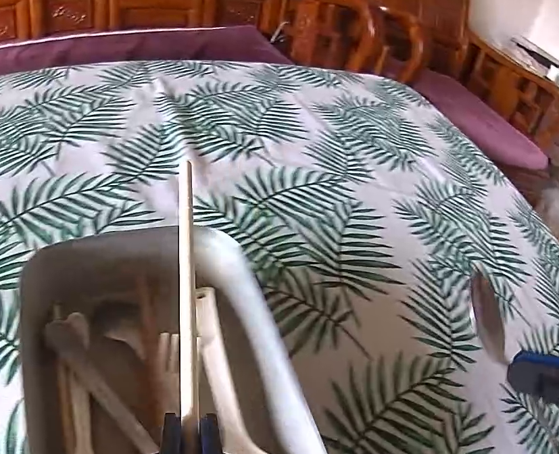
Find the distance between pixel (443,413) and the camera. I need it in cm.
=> 25.1 cm, roughly.
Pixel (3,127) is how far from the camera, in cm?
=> I'd estimate 37.3 cm.
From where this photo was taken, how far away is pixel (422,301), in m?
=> The depth is 0.324 m.
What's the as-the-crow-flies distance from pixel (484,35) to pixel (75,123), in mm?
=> Roughly 1796 mm in a straight line.
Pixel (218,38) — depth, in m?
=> I'd estimate 1.053 m.
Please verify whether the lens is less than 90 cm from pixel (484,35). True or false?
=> false
